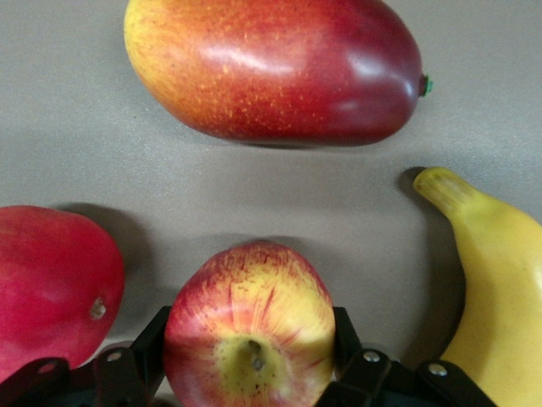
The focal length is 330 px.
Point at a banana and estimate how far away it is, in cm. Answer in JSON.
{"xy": [495, 345], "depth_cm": 14.9}
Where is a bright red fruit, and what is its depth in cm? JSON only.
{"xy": [61, 263], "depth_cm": 12.5}
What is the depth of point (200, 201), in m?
0.175
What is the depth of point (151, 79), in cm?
12.6
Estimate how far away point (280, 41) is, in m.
0.108
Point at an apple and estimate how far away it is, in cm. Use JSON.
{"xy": [249, 337], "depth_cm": 12.2}
